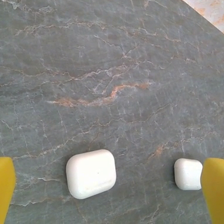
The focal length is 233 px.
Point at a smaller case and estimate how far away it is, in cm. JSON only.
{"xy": [188, 174], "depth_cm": 34.2}
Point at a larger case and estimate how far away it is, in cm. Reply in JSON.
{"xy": [91, 174], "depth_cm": 24.3}
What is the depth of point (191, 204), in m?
0.36
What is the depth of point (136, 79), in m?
0.35
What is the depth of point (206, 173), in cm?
8.5
